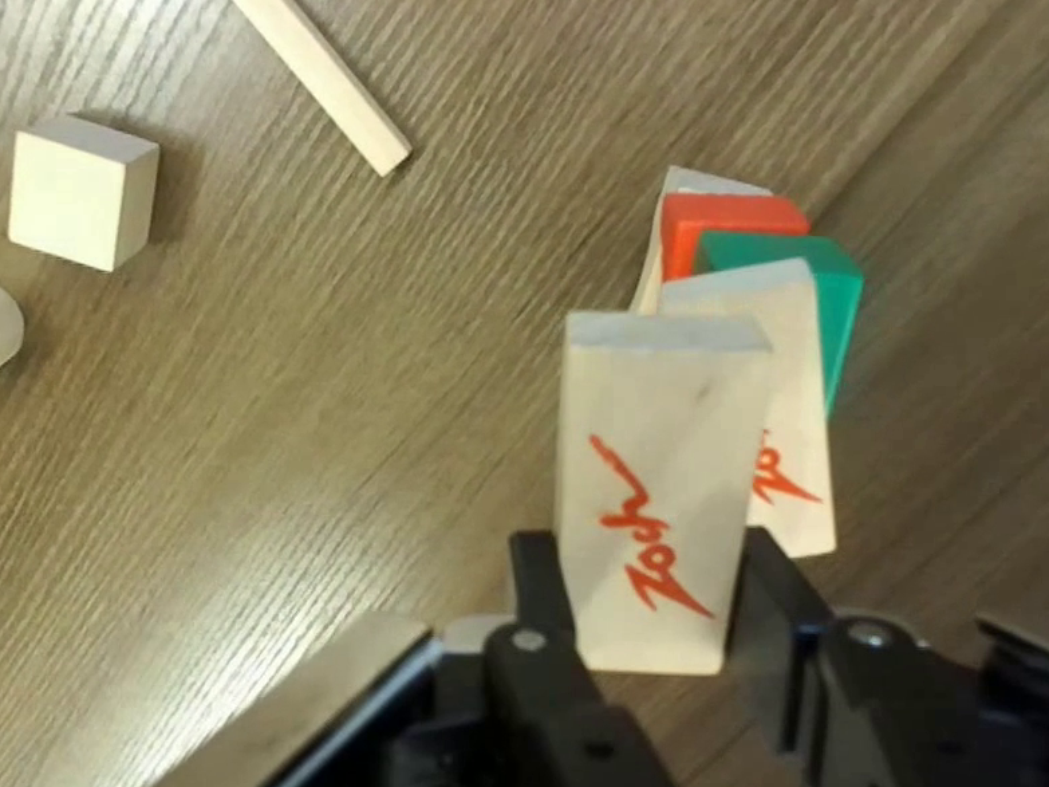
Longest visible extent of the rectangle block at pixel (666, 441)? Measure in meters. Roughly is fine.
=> ~0.06 m
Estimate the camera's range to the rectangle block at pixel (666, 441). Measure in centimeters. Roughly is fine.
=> ~15 cm
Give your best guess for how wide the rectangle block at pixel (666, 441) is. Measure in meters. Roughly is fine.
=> ~0.03 m
